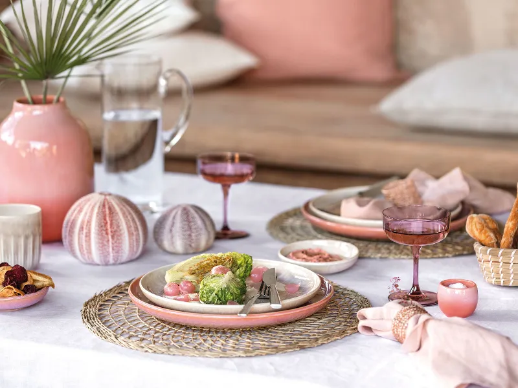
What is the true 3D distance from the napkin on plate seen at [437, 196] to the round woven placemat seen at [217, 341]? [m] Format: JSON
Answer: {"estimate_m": 0.64}
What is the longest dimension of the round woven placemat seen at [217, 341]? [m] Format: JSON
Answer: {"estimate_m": 0.35}
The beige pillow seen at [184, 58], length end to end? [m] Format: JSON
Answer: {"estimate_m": 0.55}
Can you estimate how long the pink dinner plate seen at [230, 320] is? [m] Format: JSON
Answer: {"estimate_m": 0.24}
